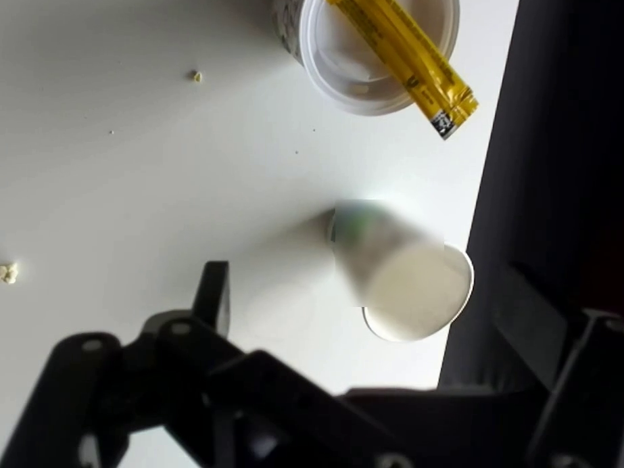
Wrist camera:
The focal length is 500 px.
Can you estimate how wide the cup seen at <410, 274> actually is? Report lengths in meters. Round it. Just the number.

0.08

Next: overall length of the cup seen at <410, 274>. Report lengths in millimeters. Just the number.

125

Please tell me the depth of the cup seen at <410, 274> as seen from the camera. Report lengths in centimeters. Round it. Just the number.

36

